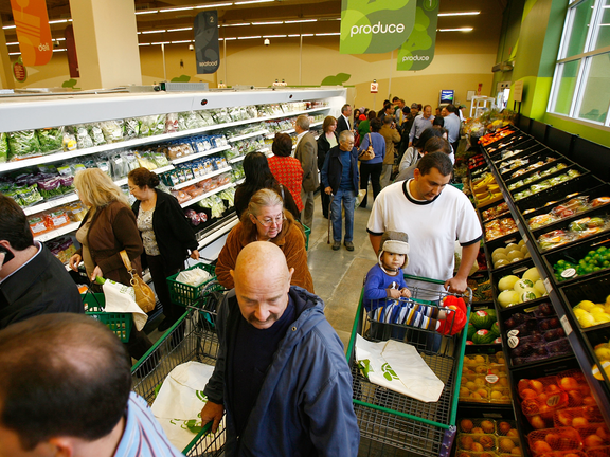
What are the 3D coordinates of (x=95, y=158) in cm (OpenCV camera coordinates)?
(-211, -71, 363)

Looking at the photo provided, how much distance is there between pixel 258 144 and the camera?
674cm

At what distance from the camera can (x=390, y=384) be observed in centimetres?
208

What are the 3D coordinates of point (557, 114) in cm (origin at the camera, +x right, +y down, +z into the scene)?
(438, -198, 686)

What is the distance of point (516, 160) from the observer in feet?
17.7

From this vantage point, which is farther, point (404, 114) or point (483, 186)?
point (404, 114)

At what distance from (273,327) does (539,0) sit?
9581 millimetres

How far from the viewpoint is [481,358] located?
296cm

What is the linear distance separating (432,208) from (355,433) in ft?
5.53

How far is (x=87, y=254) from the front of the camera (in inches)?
118

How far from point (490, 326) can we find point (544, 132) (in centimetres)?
397

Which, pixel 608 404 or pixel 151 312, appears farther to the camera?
pixel 151 312

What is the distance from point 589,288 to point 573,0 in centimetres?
674

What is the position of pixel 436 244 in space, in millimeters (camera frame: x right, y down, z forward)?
(934, 118, 2753)

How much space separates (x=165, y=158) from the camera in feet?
14.4

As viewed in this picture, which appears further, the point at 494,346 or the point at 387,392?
the point at 494,346

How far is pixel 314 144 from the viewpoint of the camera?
5.63 m

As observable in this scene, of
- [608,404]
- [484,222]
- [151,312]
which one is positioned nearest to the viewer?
[608,404]

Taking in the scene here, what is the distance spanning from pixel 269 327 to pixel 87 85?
5.52m

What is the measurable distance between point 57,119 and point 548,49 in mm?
8155

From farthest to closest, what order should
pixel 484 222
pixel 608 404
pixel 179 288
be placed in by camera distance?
1. pixel 484 222
2. pixel 179 288
3. pixel 608 404

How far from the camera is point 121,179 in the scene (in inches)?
146

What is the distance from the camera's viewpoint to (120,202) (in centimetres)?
289
